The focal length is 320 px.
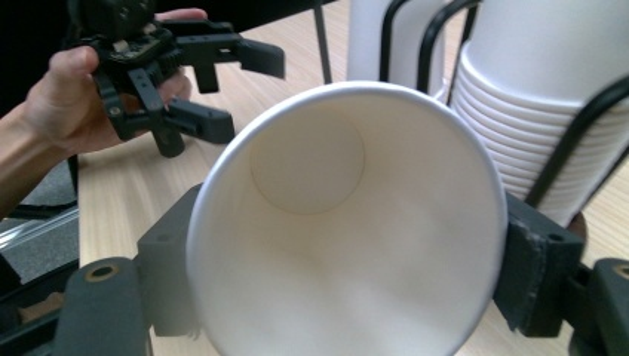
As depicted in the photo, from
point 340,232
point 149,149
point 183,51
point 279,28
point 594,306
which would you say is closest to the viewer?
point 594,306

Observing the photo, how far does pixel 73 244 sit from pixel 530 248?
133.1cm

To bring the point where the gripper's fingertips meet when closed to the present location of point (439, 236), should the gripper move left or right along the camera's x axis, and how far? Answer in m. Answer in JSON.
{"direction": "right", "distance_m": 0.026}

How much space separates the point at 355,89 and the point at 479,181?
0.038 metres

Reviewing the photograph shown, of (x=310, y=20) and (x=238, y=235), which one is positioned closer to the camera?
(x=238, y=235)

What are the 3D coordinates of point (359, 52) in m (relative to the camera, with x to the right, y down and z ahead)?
(0.029, -0.080, 0.207)

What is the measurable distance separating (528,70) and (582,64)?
1.5 cm

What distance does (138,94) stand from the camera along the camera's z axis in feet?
0.661

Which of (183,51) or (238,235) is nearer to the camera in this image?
(238,235)

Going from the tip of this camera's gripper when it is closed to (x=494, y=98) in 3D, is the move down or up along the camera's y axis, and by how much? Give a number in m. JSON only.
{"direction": "up", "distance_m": 0.038}

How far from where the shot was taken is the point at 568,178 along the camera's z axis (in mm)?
139

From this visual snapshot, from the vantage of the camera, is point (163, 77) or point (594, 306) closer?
point (594, 306)

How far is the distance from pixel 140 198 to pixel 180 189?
0.034 m

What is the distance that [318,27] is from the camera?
8.96 inches

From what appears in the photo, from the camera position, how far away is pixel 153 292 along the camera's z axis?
67 millimetres

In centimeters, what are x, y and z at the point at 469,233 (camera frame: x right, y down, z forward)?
(3.9, 1.4, 8.1)

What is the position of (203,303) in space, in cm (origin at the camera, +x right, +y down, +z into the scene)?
(-2.3, 2.6, 6.7)

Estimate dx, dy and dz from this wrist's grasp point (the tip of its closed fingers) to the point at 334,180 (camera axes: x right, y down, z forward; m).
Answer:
(0.000, -0.005, 0.023)

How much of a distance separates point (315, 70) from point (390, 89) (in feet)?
1.123

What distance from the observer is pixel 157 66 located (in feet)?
0.742

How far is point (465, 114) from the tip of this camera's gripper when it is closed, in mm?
80

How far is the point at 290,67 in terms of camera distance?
399 mm

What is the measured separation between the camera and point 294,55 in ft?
1.381

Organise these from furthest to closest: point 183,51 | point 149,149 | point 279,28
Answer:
point 279,28
point 149,149
point 183,51

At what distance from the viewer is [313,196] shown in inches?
5.42

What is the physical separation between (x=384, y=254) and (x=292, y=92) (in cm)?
28.2

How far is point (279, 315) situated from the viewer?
0.279ft
